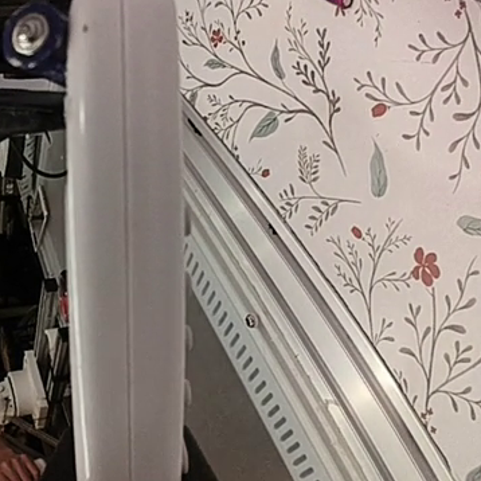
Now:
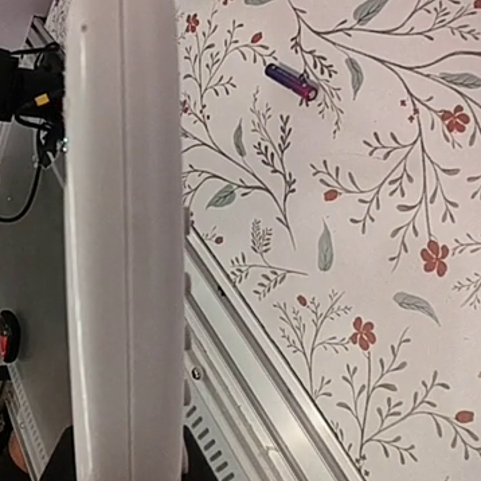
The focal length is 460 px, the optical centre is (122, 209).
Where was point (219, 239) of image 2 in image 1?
[266, 172]
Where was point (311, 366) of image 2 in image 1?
[370, 307]
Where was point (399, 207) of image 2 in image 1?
[456, 116]
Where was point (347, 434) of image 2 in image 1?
[411, 385]
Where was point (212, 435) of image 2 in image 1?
[270, 389]
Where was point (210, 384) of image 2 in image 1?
[265, 332]
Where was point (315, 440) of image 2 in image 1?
[377, 391]
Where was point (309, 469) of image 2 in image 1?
[371, 425]
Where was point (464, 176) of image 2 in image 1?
out of view
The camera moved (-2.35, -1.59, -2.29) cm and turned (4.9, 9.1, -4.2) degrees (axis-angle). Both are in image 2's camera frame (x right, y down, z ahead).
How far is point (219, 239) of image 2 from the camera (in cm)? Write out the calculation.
In image 1: (266, 172)
Lens distortion: too large to triangulate
Depth ≈ 34.6 cm
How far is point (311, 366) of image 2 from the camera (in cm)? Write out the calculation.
In image 1: (370, 307)
Lens distortion: too large to triangulate
Depth ≈ 26.7 cm
